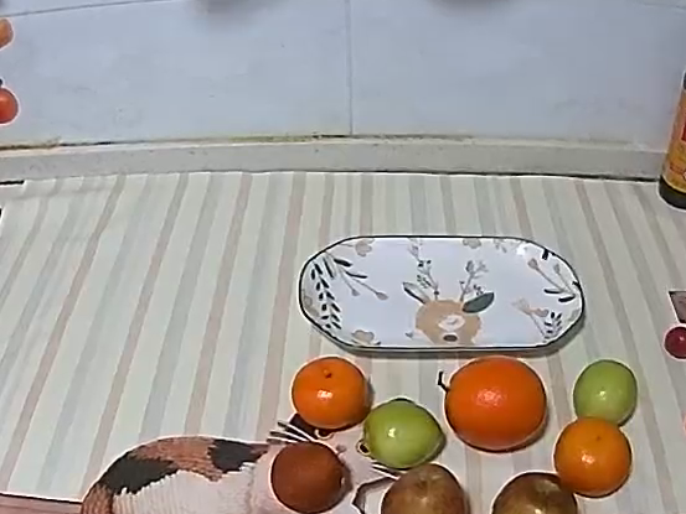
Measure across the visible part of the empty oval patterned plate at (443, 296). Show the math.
Real size ~ 28.2 cm
Edges: (297, 296), (584, 296)
Size in the image = 584 - 297 = 287 px
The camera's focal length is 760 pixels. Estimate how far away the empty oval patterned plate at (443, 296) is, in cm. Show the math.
Depth = focal length * real size / size in the image = 760 * 28.2 / 287 = 74.7 cm
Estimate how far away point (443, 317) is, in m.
0.718
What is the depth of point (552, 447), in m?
0.609
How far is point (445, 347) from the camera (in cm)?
68.0
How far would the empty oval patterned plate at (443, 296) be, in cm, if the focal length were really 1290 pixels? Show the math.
Depth = focal length * real size / size in the image = 1290 * 28.2 / 287 = 126.8 cm
